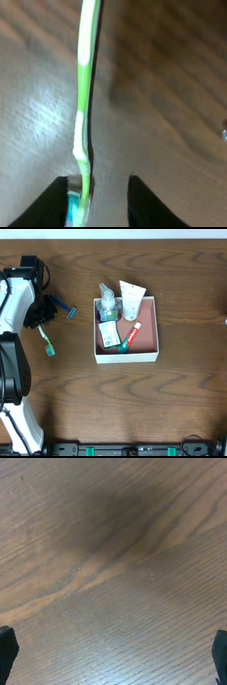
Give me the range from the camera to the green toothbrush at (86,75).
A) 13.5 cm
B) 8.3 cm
A
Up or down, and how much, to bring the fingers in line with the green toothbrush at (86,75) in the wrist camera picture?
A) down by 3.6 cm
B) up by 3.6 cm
B
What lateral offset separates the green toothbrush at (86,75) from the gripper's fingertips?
Left by 0.3 cm
